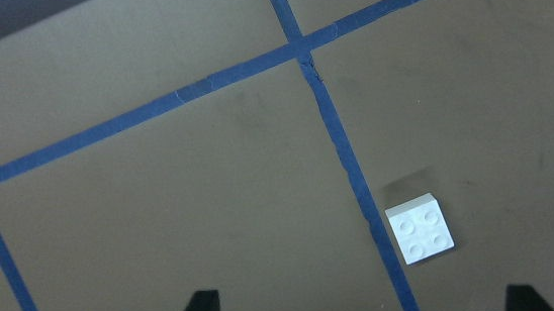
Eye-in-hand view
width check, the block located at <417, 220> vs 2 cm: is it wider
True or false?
True.
